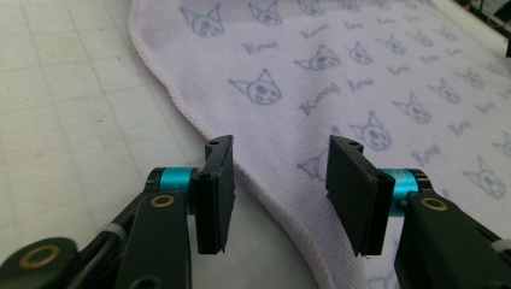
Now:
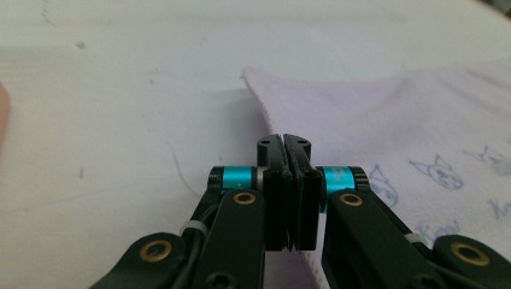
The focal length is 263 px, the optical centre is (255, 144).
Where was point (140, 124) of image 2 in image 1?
out of view
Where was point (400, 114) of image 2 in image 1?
out of view
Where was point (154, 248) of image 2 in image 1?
on the gripper
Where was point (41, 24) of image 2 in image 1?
out of view
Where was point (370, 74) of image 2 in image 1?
out of view
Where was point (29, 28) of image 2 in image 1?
out of view
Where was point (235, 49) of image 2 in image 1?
out of view
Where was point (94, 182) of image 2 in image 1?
out of view
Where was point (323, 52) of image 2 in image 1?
out of view
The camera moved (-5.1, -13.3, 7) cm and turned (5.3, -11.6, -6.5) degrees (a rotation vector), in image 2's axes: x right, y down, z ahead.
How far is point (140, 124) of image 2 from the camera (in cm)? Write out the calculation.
Same point in image 1: out of view, so can't triangulate
Depth ≈ 14.4 cm
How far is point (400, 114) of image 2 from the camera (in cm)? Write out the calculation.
Same point in image 1: out of view, so can't triangulate
Depth ≈ 19.3 cm
